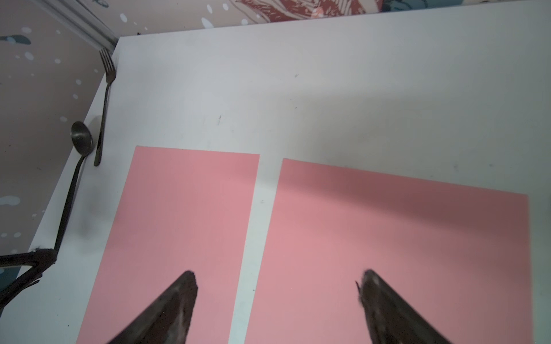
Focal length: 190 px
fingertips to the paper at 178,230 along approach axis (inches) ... 4.8
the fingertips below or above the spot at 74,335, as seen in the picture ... above
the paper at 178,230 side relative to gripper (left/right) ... left
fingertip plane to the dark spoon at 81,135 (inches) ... 9.5
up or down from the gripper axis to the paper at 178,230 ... down
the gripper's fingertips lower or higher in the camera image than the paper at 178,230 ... lower
